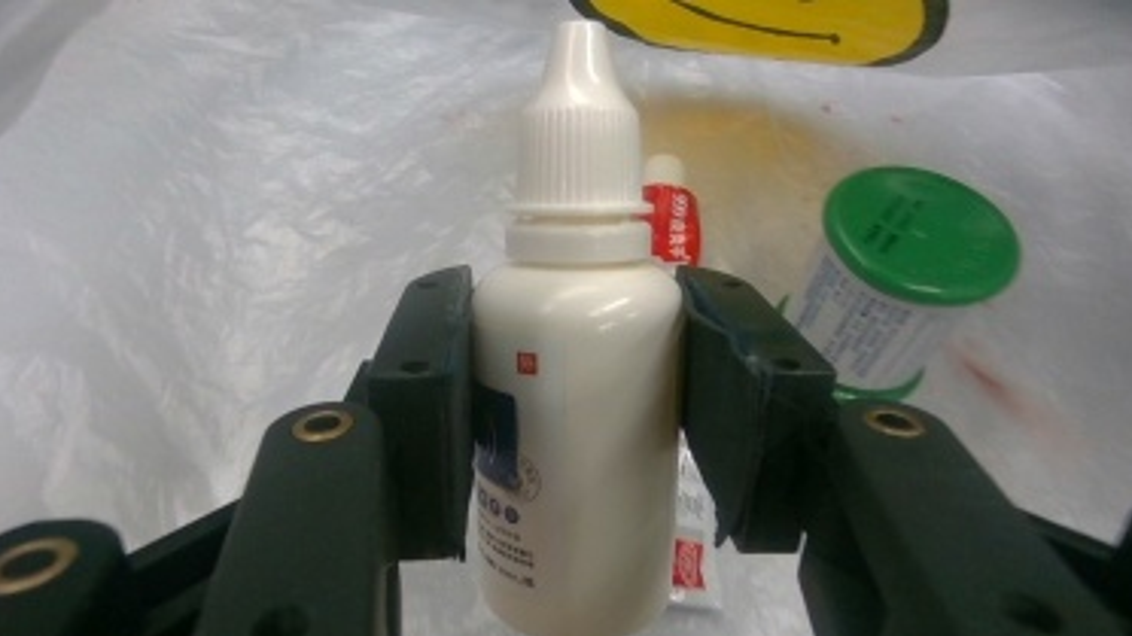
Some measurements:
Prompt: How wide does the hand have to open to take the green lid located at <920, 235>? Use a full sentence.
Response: A grasp on the green lid located at <920, 235> requires a jaw opening of about 0.038 metres.

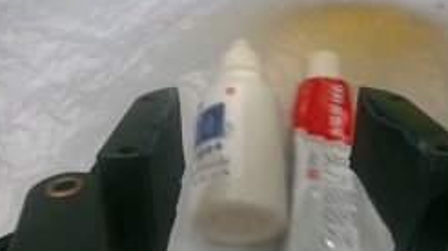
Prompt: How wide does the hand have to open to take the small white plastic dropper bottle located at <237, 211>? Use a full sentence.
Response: A grasp on the small white plastic dropper bottle located at <237, 211> requires a jaw opening of about 0.030 metres.

